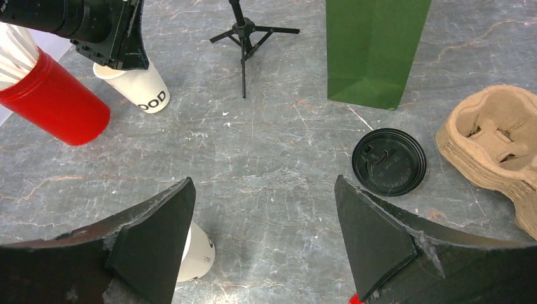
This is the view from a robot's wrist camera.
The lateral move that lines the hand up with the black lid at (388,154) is 0.167 metres to the right.
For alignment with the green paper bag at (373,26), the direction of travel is right.
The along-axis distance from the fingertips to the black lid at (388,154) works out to 0.152 metres.
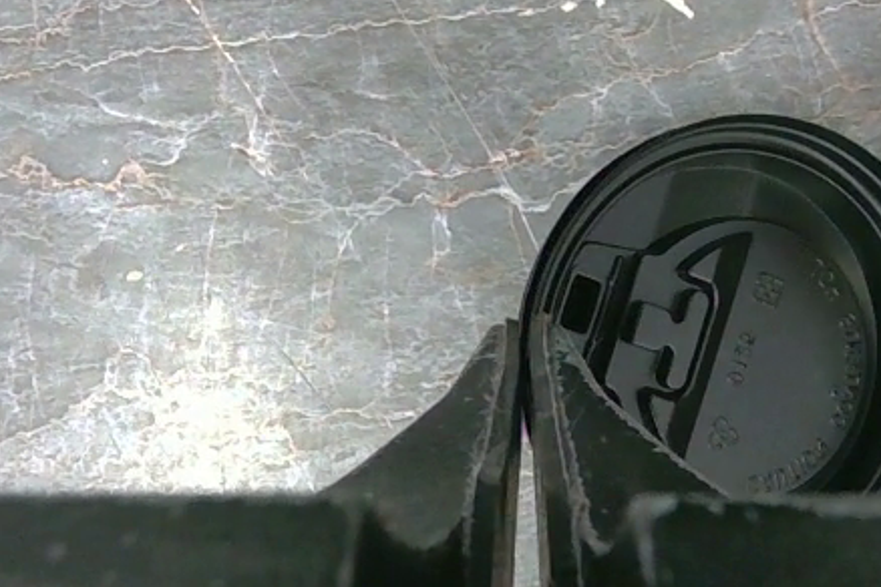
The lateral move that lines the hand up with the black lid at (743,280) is 0.043 metres to the right.
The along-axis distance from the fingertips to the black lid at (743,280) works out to 0.021 metres.
